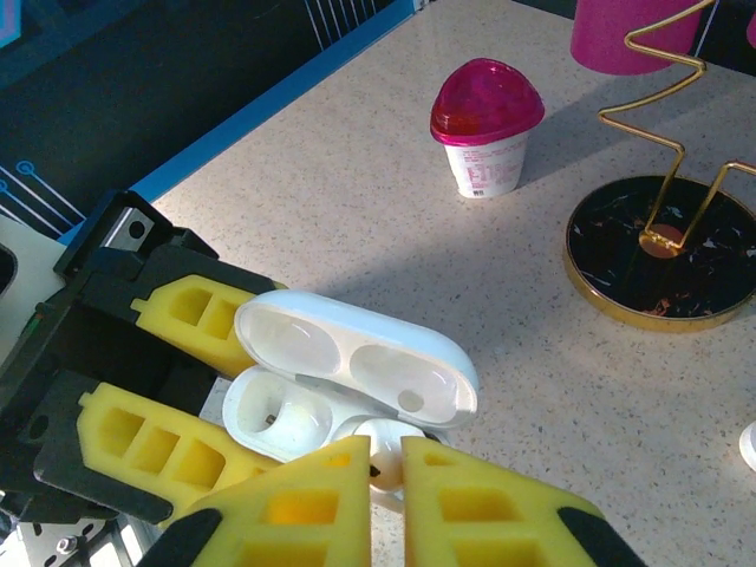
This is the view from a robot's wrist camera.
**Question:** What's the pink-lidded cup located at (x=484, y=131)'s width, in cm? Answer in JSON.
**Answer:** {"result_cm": 9.3}

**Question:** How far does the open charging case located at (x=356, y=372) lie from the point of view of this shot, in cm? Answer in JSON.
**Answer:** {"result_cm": 10.5}

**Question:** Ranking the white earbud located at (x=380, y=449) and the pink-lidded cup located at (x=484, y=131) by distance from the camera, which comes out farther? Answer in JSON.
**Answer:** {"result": "pink-lidded cup"}

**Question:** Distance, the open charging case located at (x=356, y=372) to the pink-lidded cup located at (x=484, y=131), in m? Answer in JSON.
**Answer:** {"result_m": 0.342}

